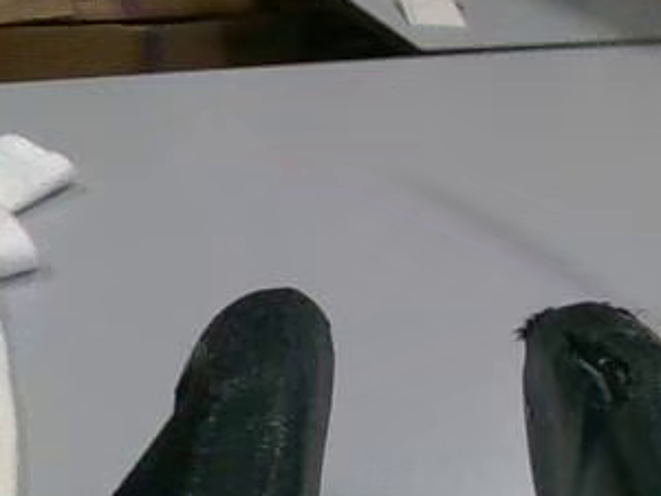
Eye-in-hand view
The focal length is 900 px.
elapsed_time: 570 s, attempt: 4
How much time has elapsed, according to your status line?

570 s

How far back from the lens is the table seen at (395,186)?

approximately 508mm

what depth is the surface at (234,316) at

approximately 89mm

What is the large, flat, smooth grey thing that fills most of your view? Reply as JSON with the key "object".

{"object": "table"}

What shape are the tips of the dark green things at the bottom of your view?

Rounded

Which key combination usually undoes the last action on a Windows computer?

Ctrl+Z

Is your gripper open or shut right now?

My gripper is open, with a gap between its two fingers.

